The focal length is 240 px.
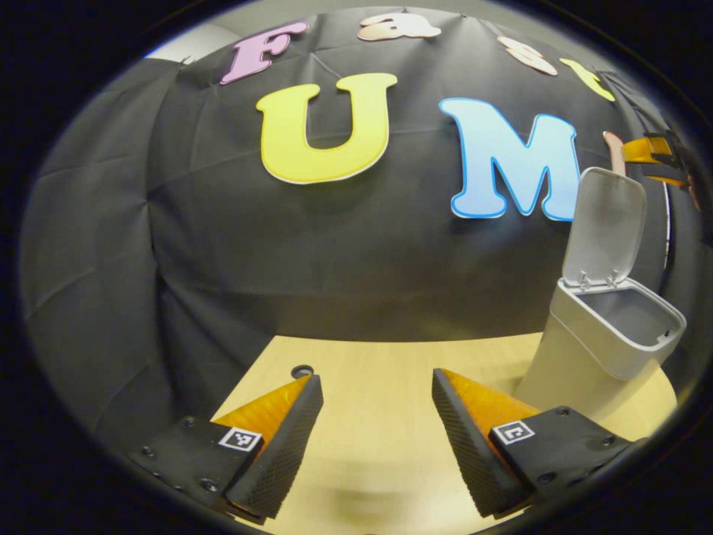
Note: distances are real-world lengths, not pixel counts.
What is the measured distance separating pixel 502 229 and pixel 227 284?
0.72 meters

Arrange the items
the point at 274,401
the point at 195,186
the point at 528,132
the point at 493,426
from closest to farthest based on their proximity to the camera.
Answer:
the point at 493,426 < the point at 274,401 < the point at 528,132 < the point at 195,186

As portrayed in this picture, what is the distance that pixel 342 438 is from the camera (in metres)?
0.29

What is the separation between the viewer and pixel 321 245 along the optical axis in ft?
1.71

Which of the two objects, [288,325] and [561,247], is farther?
[288,325]

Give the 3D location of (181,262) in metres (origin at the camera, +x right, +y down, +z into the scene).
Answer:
(-0.568, -0.020, 0.606)

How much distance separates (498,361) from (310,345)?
478 mm

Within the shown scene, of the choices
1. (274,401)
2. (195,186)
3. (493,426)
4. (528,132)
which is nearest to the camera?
(493,426)

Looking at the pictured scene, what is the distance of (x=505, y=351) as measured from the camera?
46.9 cm

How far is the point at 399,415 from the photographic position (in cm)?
34.0

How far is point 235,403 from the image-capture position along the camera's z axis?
360mm

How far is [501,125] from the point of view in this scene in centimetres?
36.4

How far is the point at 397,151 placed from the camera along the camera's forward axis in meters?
0.43

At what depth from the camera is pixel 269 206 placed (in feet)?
1.67

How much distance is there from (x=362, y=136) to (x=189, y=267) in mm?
652

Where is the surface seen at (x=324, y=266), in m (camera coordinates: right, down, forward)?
(-0.073, -0.003, 0.536)

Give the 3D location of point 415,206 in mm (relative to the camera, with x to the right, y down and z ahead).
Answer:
(121, -143, 460)

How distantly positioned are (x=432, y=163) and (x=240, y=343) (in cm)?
80.3

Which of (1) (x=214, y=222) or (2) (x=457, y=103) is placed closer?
(2) (x=457, y=103)

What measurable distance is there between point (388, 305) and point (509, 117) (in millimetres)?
620

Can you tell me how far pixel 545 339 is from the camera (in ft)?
0.91

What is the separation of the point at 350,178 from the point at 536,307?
23.08 inches
